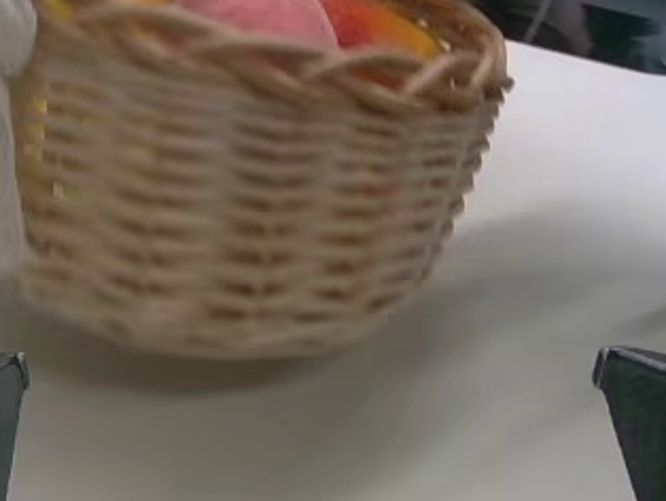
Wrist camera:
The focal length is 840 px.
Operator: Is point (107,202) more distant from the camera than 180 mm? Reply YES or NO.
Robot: YES.
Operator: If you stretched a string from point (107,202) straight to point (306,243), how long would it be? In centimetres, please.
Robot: 5.7 cm.
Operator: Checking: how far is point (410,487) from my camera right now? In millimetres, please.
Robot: 268 mm.
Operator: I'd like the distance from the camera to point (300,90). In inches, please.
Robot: 8.4 in.
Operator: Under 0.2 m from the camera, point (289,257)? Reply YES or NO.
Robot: NO.
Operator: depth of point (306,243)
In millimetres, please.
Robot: 242 mm.
